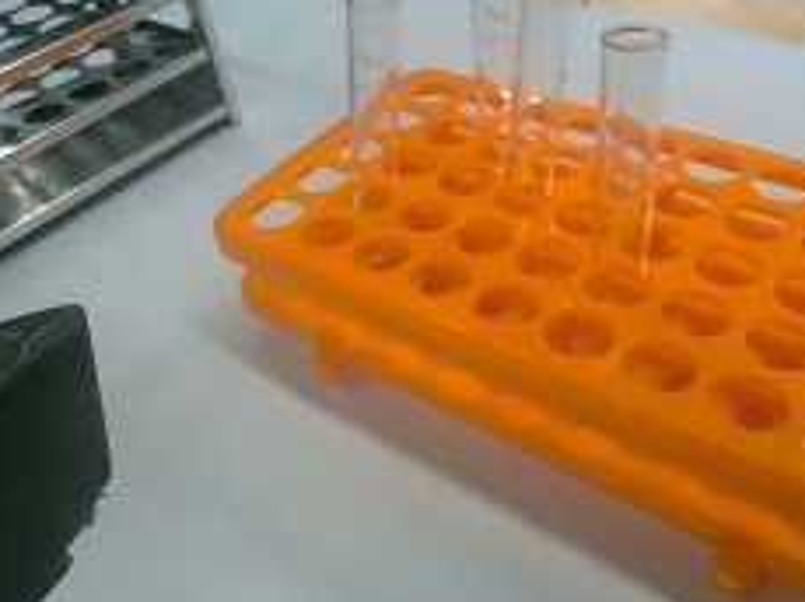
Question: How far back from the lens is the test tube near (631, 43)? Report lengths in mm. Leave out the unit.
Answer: 170

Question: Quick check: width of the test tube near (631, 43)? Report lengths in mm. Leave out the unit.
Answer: 15

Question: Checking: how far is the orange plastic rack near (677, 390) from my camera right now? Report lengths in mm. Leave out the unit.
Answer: 190

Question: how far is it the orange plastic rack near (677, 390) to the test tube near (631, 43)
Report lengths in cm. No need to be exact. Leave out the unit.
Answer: 8

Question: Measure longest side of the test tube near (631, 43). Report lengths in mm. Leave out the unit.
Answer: 73

